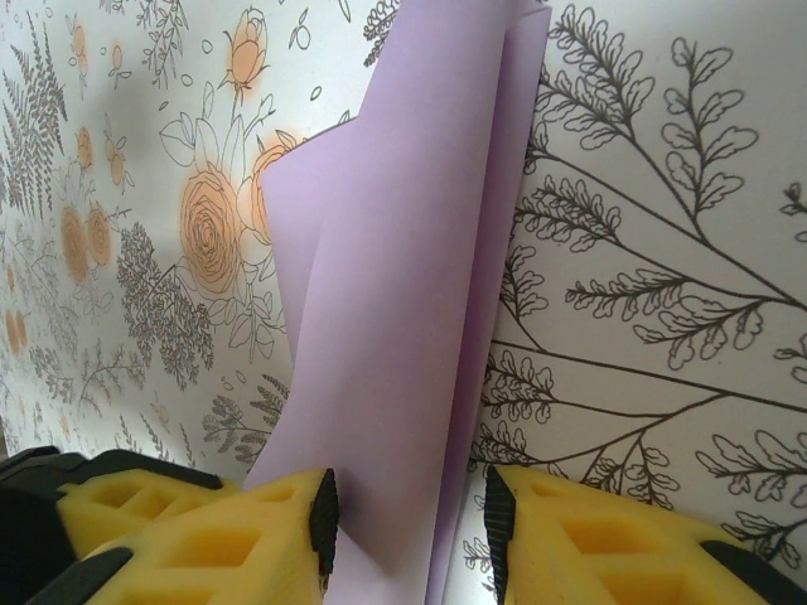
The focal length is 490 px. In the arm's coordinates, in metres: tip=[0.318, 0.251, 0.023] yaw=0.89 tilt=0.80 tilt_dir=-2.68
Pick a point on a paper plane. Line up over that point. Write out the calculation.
Paper plane: at (391, 252)
Going straight down, the gripper lands at: (413, 489)
Gap right in the image ≈ -0.002 m
Gap up in the image ≈ 0.044 m
Image right, in the arm's axes = (cos(yaw), sin(yaw)) = (cos(0.89), sin(0.89)) = (0.629, 0.777)
Image up, in the arm's axes = (-sin(yaw), cos(yaw)) = (-0.777, 0.629)
Move = gap right × image right + gap up × image up = -0.002 × (0.629, 0.777) + 0.044 × (-0.777, 0.629) = (-0.035, 0.026) m
Goal = tip + move = (0.318, 0.251) + (-0.035, 0.026) = (0.283, 0.277) m
Length of the move = √((-0.035)² + 0.026²) = 0.044 m
Lined up before the move (within 0.02 m)? 0.044 ≥ 0.02, so no
